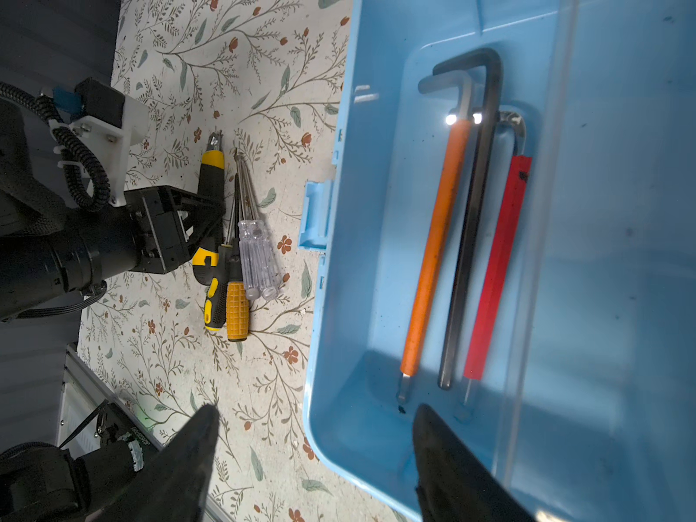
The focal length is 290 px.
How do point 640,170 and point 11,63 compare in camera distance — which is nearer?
point 640,170

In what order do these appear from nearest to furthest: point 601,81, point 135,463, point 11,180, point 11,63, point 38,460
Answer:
1. point 11,180
2. point 601,81
3. point 38,460
4. point 135,463
5. point 11,63

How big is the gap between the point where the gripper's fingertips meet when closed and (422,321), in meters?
0.123

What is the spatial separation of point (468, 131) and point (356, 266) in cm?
10.5

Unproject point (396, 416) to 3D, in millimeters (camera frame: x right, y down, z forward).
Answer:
(32, 102, 213)

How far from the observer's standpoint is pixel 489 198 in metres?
0.194

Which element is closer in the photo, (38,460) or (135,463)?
(38,460)

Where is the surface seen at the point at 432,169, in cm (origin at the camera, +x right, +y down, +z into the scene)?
(5.8, -6.0, 21.1)

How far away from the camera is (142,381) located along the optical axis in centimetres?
38.5

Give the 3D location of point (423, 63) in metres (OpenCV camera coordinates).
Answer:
(0.053, -0.134, 0.215)

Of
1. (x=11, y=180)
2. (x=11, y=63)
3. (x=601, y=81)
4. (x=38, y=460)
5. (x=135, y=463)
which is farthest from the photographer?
(x=11, y=63)

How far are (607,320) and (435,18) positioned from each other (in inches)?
7.57

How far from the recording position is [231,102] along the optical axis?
12.49 inches

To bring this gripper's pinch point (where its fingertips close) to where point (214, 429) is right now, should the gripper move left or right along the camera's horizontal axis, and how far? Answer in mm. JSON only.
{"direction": "left", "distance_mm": 30}

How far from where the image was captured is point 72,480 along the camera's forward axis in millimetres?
301

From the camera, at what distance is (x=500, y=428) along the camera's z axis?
0.188 meters

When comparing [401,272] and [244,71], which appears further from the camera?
[244,71]

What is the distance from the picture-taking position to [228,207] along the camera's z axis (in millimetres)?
316

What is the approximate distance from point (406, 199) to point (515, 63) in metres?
0.098

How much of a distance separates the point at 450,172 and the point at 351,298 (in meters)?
0.097

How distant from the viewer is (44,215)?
162 millimetres

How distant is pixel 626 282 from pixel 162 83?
528 mm

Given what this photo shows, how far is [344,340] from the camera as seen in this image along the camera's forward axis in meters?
0.193

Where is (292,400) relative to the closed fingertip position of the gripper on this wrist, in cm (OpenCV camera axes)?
(-4.0, 7.0, 17.0)

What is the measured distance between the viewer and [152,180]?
0.391 m

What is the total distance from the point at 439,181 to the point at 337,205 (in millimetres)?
84

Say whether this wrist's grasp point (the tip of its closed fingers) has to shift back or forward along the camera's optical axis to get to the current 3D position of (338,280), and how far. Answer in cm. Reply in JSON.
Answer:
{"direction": "forward", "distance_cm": 8.2}
